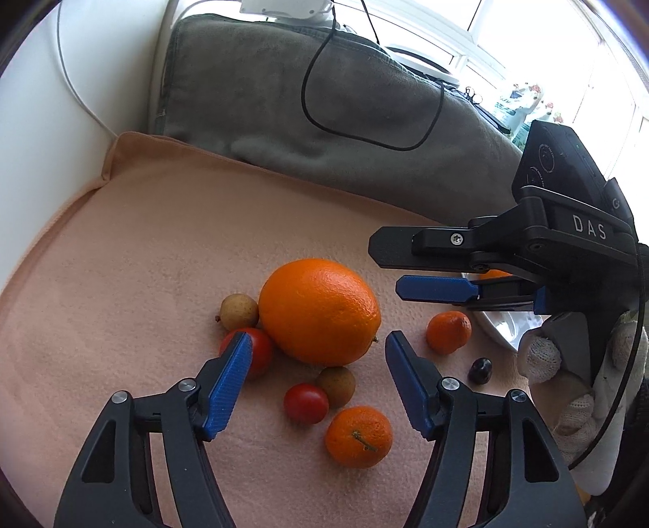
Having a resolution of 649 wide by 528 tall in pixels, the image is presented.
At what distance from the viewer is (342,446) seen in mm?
104

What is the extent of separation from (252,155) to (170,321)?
0.736 feet

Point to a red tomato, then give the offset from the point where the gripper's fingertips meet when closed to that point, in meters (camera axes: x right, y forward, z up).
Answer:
(260, 351), offset (-0.033, 0.000, -0.011)

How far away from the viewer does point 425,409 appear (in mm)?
67

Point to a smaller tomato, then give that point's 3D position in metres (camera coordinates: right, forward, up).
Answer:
(305, 403), at (-0.008, 0.120, -0.071)

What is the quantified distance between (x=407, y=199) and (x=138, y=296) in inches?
12.38

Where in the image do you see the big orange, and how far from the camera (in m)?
(319, 312), 0.128 m

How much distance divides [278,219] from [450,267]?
18.7cm

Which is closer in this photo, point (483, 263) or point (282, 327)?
point (483, 263)

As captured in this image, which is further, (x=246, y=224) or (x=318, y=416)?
(x=246, y=224)

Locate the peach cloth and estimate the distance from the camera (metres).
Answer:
(170, 252), 0.176 metres

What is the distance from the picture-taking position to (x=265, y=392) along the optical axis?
0.133 meters

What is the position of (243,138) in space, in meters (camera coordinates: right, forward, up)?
(-0.097, 0.272, 0.166)

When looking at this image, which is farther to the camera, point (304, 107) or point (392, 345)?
point (304, 107)

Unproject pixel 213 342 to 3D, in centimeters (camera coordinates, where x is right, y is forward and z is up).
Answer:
(-6.7, 14.3, -4.6)

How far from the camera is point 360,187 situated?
0.297 metres

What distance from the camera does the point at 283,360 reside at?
15.2 cm

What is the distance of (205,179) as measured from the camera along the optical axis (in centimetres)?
25.2

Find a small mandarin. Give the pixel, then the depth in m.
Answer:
[359,437], 0.102 m

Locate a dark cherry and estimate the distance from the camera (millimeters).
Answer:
[480,371], 179 millimeters

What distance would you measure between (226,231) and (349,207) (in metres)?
0.158

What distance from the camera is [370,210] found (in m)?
0.313

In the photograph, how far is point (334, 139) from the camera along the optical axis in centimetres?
26.5
